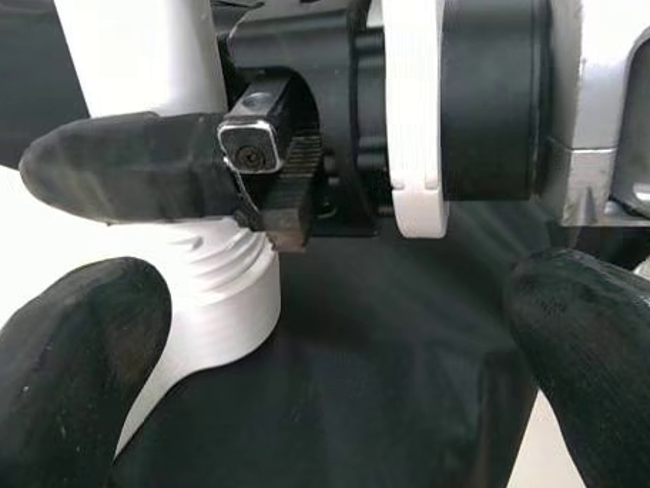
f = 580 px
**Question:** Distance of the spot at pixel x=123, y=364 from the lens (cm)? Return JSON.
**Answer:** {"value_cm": 8.1}

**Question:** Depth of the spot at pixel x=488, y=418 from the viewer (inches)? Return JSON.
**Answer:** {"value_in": 7.0}

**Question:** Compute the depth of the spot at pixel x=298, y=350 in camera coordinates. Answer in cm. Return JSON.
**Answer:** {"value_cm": 19.3}

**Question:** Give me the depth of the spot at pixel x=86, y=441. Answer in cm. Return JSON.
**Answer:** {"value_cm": 6.7}

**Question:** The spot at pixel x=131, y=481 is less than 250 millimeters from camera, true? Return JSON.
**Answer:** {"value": true}

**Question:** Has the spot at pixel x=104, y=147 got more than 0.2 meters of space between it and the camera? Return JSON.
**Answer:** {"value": false}

